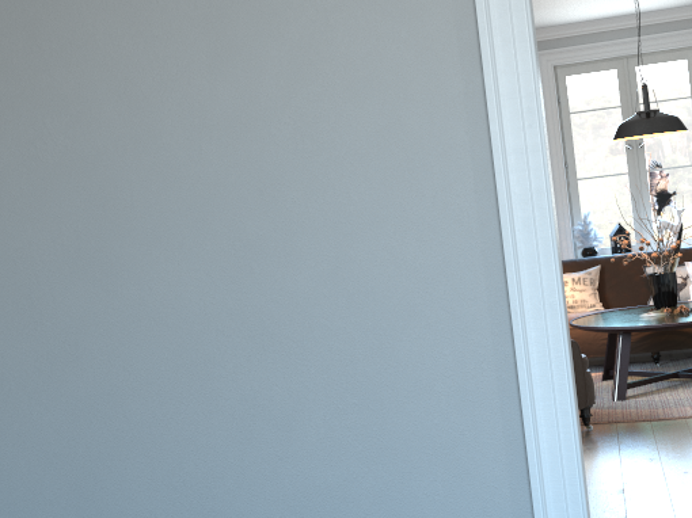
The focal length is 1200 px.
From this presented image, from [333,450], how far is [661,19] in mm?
7589

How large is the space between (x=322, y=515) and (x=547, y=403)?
680 millimetres

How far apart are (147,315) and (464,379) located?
885 millimetres

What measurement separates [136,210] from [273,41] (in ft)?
1.95

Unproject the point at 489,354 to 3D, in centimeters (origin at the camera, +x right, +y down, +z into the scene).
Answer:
(37, 25, 312)

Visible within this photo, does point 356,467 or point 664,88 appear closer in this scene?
point 356,467

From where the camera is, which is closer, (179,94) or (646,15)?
(179,94)

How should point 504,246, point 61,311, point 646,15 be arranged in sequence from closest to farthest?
1. point 504,246
2. point 61,311
3. point 646,15

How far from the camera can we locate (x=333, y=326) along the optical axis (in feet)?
10.5

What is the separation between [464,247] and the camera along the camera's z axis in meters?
3.12

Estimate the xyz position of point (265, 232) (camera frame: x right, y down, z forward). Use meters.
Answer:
(-0.22, -0.07, 3.22)

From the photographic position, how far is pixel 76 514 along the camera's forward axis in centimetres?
337

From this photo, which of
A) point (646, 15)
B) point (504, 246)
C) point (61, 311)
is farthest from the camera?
point (646, 15)

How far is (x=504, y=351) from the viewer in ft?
10.2

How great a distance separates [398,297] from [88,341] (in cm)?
88

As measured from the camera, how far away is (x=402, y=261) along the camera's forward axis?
3149mm

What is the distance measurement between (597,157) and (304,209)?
7312 mm

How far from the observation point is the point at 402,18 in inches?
123

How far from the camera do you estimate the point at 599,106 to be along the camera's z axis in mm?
10101

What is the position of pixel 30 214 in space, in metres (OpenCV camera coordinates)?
(-0.88, -0.12, 3.35)

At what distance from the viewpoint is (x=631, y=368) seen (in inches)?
352

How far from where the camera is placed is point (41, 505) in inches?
134
